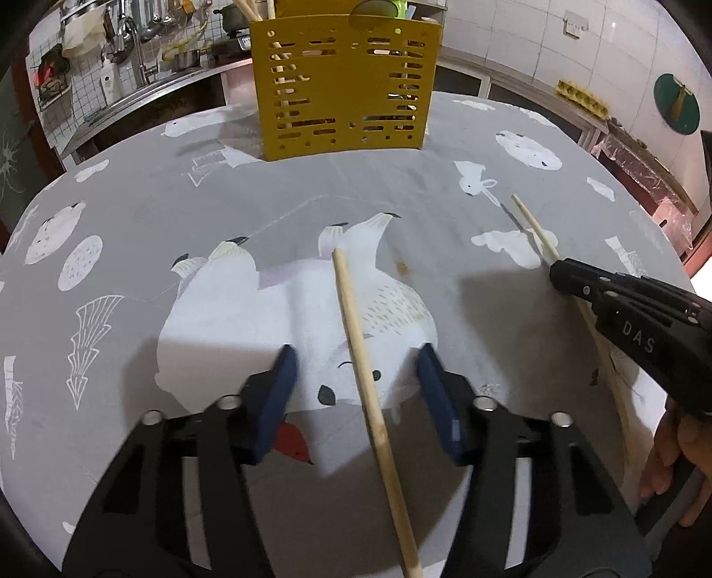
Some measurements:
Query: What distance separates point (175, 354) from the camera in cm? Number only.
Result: 11.7
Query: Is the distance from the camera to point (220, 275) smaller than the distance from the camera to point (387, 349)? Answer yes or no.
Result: no
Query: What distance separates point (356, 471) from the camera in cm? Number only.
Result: 9.3
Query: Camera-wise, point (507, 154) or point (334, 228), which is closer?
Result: point (334, 228)
